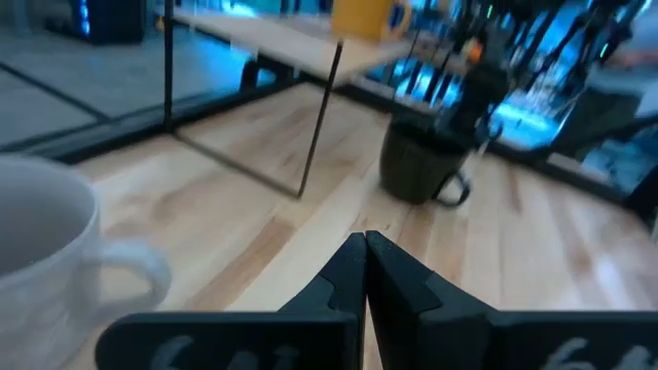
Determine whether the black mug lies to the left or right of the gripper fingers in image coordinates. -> right
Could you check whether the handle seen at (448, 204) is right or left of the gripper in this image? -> right
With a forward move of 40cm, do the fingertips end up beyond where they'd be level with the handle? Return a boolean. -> true
